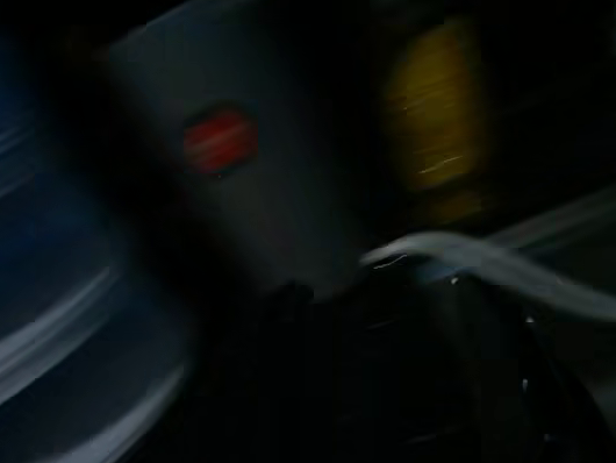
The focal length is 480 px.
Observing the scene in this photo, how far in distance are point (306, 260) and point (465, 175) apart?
0.163 metres

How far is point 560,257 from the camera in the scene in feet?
1.285

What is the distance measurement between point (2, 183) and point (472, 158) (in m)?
0.345

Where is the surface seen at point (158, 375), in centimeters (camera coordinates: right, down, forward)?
(-10.9, 10.5, 35.4)

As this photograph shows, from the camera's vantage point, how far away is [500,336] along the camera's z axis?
0.082 m

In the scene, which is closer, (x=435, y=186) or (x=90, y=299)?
(x=90, y=299)

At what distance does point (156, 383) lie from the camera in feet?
1.148

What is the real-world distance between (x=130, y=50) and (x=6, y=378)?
21.2 cm

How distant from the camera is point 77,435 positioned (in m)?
0.325

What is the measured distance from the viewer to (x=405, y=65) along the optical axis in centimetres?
36.8

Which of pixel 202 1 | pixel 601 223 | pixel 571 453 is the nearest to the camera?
pixel 571 453

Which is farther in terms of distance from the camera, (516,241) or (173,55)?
(516,241)

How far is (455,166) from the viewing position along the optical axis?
40.7cm

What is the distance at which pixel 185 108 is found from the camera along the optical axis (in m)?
0.310

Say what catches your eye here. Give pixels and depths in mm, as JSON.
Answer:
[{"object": "yellow bottle", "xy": [438, 114], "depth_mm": 387}, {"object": "jug", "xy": [250, 148], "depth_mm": 319}]

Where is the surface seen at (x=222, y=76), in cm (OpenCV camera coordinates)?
(-5.3, -9.7, 29.8)

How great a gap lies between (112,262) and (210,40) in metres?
0.162

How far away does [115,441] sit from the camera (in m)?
0.323
